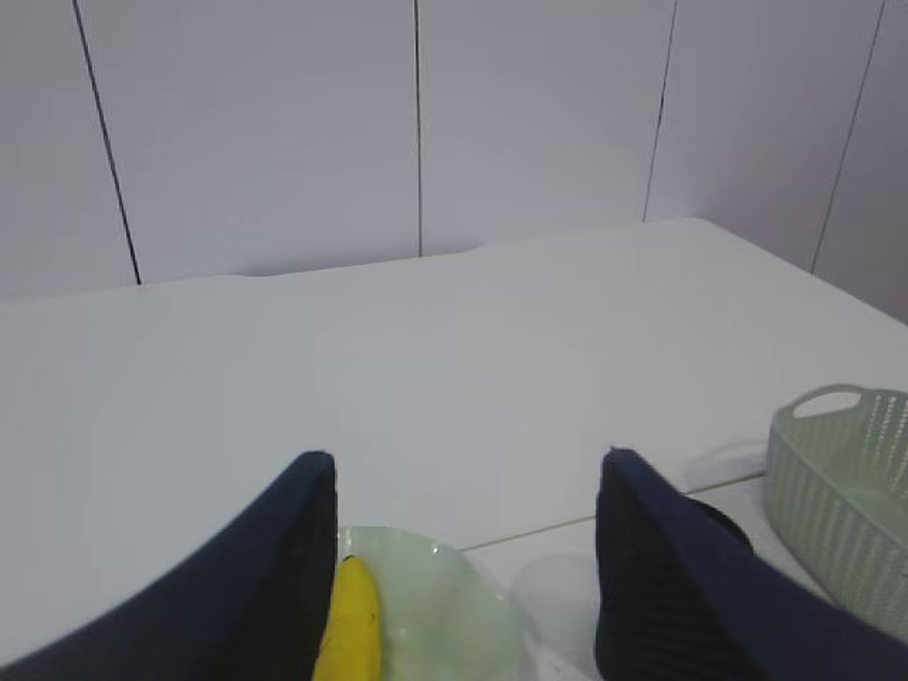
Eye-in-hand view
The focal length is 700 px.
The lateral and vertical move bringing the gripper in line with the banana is 66 millimetres to the left and 261 millimetres down.
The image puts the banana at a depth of 421 millimetres.
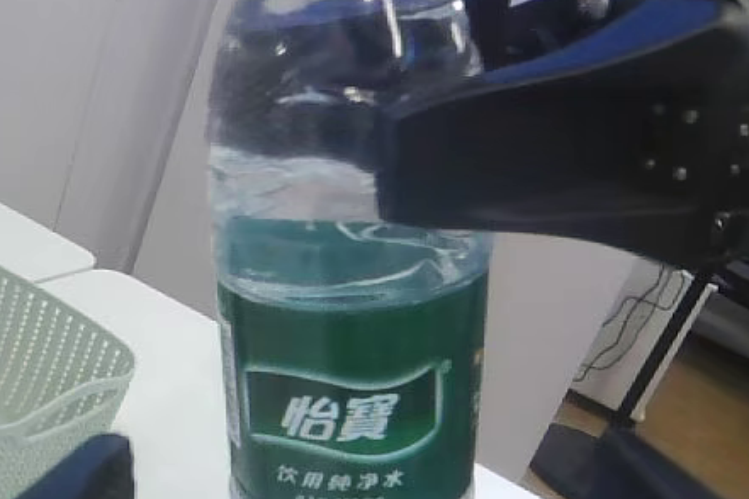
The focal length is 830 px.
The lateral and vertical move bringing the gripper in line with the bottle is 2 millimetres to the left and 3 millimetres up.
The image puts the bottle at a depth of 170 millimetres.
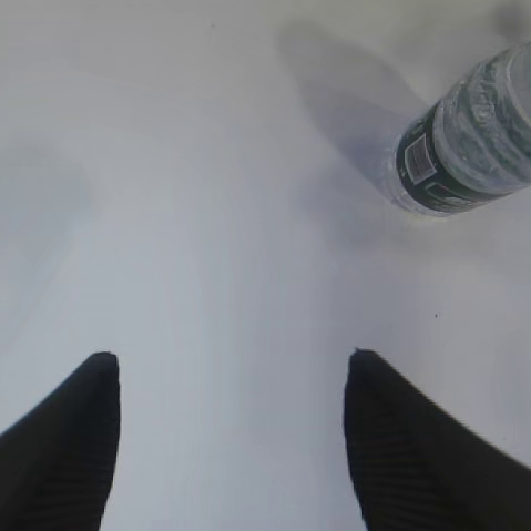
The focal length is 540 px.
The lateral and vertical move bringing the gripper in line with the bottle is 111 millimetres to the right and 36 millimetres up.
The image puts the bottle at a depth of 227 millimetres.
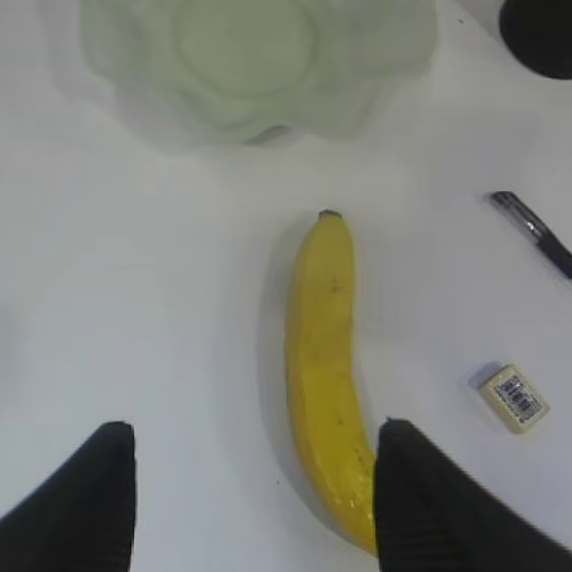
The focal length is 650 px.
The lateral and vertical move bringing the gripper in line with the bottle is 192 millimetres to the right and 75 millimetres up.
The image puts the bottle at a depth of 405 millimetres.
